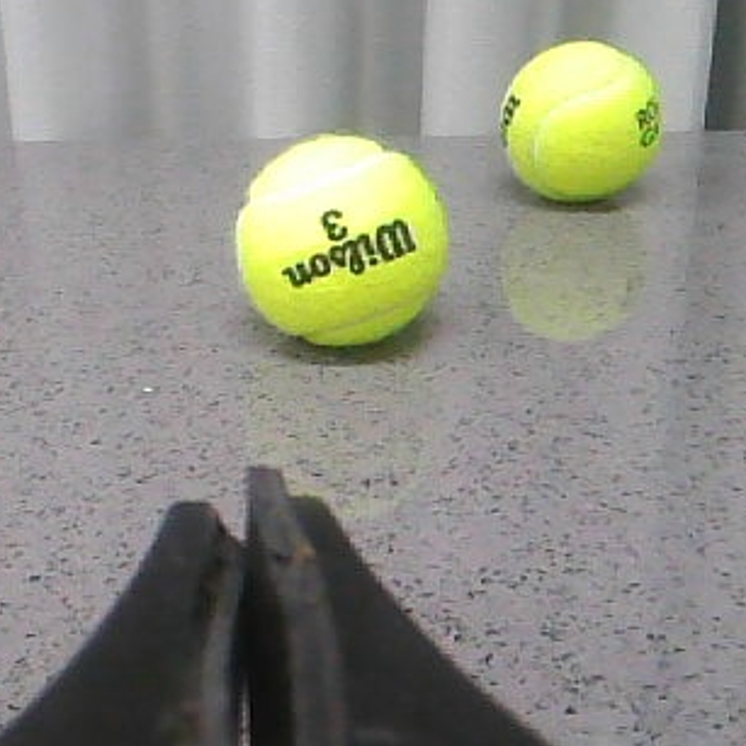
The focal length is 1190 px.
Operator: Could you tell me whether the ball near (x=343, y=229) would fit into a gap 6 inches wide? True or false?
Robot: True
